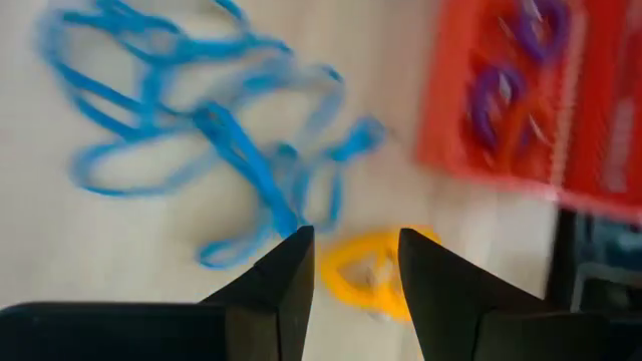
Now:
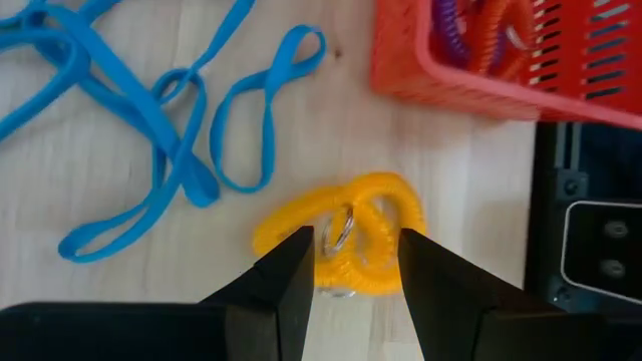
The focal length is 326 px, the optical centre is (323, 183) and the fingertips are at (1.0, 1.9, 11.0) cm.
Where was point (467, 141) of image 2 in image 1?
[493, 208]
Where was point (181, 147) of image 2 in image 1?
[277, 197]
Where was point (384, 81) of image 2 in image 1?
[427, 160]
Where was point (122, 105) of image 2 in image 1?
[245, 167]
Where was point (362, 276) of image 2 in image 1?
[396, 305]
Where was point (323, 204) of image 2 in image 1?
[372, 243]
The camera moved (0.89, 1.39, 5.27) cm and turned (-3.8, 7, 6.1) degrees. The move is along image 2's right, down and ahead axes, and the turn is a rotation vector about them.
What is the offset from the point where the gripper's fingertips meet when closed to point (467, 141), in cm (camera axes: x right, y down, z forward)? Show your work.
Same point in image 1: (493, 208)
Lens distortion: small
Corrected for the turn = (493, 208) rotated by (3.8, -7, -6.1) degrees = (446, 170)
Shift in y = 170 - 141 = 29 px
Pixels from centre = 170 - 183 = -13 px
Depth = (focal length · move down - pixels from centre · move ahead) / shift = (326 · 1.39 - (-13) · 5.27) / 29 = (453.14 - (-68.51)) / 29 = 521.65 / 29 = 18.0 cm
Right of the camera = (x - centre x) · depth / focal length = (467 - 323) · 18.0 / 326 = 8.0 cm
Down from the camera = (y - centre y) · depth / focal length = (141 - 183) · 18.0 / 326 = -2.3 cm
Offset = (right, down, depth) - fingertips = (8.0, -2.3, 18.0) - (1.0, 1.9, 11.0) = (7.0, -4.2, 7.0) cm
Is that point where the fingertips would close? no
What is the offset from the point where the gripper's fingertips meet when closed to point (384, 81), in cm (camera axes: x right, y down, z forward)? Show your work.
Same point in image 1: (427, 160)
Lens distortion: small
Corrected for the turn = (427, 160) rotated by (3.8, -7, -6.1) degrees = (381, 131)
Shift in y = 131 - 81 = 50 px
Pixels from centre = 131 - 183 = -52 px
Depth = (focal length · move down - pixels from centre · move ahead) / shift = (326 · 1.39 - (-52) · 5.27) / 50 = (453.14 - (-274.04)) / 50 = 727.18 / 50 = 14.5 cm
Right of the camera = (x - centre x) · depth / focal length = (384 - 323) · 14.5 / 326 = 2.7 cm
Down from the camera = (y - centre y) · depth / focal length = (81 - 183) · 14.5 / 326 = -4.5 cm
Offset = (right, down, depth) - fingertips = (2.7, -4.5, 14.5) - (1.0, 1.9, 11.0) = (1.7, -6.4, 3.5) cm
Is that point where the fingertips would close? no
